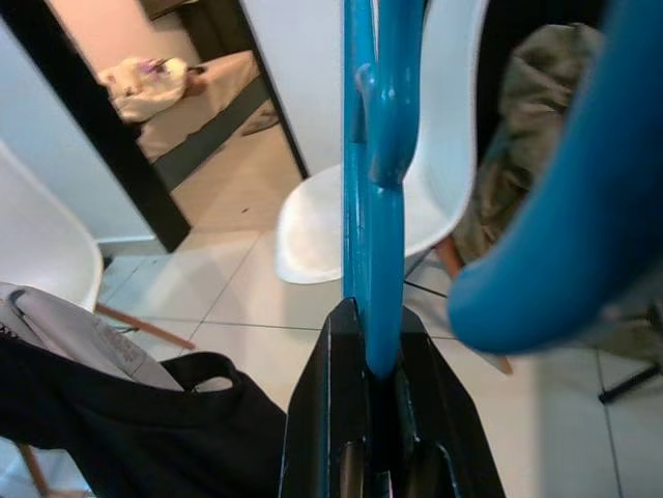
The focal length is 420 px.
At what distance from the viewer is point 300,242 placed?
2.821ft

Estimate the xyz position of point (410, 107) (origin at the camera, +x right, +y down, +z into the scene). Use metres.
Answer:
(0.012, -0.019, 0.061)

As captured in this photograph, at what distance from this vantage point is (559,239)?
0.093 meters

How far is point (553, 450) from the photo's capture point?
792 millimetres

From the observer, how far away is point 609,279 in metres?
0.091

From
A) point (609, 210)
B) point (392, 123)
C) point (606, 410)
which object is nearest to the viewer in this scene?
point (392, 123)

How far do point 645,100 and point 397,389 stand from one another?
6.8 centimetres

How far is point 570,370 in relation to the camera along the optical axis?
2.806 ft

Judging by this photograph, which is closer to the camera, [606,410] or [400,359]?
[400,359]

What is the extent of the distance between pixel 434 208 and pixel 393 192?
788mm

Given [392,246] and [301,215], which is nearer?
[392,246]

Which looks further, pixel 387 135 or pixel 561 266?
pixel 561 266

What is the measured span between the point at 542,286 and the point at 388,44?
65 mm

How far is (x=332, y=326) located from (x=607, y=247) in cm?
6.1

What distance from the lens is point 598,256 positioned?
3.53 inches

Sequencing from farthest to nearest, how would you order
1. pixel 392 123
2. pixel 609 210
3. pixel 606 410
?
pixel 606 410
pixel 609 210
pixel 392 123

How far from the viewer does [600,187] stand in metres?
0.084

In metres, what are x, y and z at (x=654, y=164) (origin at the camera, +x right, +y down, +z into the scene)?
(0.060, -0.014, 0.078)

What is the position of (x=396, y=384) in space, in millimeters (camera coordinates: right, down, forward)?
(11, 25, 71)

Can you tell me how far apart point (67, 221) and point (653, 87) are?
1.125 m

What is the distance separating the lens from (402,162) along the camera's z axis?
6.4 cm

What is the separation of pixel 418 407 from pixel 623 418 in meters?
0.964

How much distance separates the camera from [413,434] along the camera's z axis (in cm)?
6.3
